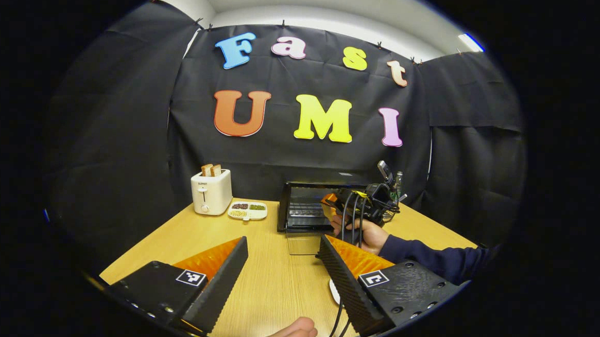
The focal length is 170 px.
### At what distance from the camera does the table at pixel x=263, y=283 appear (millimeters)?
About 254 mm

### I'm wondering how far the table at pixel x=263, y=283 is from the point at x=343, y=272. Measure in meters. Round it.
About 0.27 m

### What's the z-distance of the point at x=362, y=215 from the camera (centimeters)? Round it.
About 30 cm

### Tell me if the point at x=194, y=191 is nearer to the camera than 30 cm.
No

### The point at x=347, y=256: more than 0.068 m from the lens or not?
Yes

